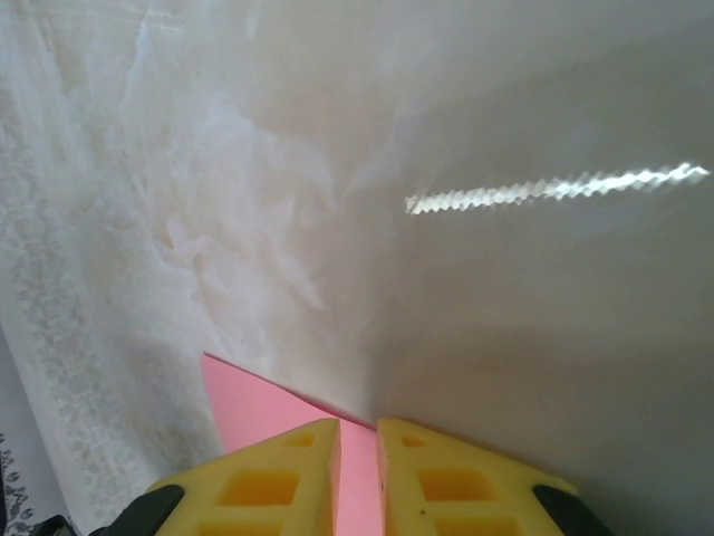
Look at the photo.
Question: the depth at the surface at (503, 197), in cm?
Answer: roughly 6.4 centimeters

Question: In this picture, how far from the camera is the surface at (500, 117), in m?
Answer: roughly 0.061 meters

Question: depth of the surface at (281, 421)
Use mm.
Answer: roughly 125 millimeters

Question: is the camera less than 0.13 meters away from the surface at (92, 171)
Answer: no

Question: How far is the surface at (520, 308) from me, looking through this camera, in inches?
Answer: roughly 2.6 inches

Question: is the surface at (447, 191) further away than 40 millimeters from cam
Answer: yes

